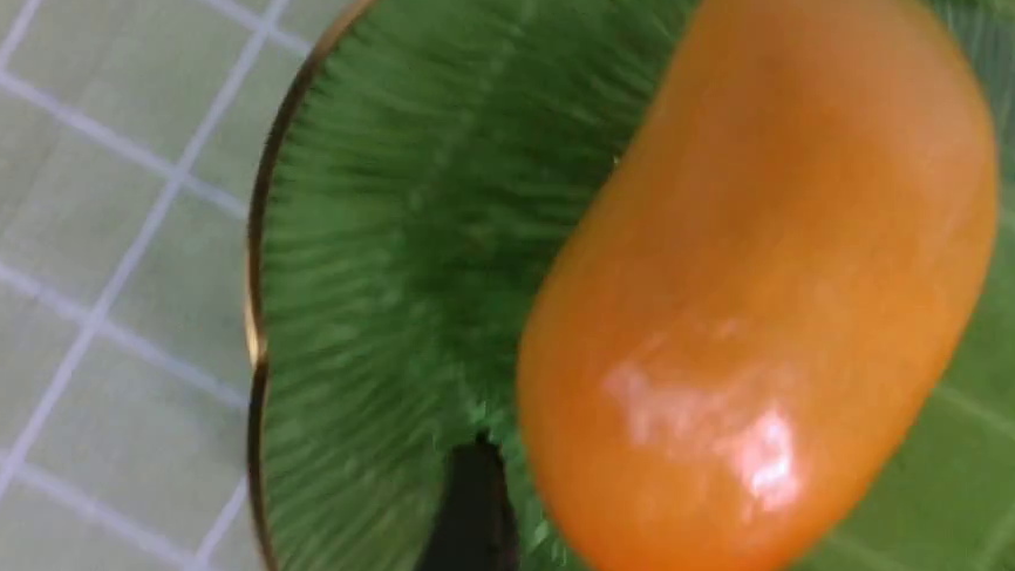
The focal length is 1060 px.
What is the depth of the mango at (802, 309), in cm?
16.0
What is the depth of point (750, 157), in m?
0.156
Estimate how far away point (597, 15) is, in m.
0.215
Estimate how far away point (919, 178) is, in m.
0.155
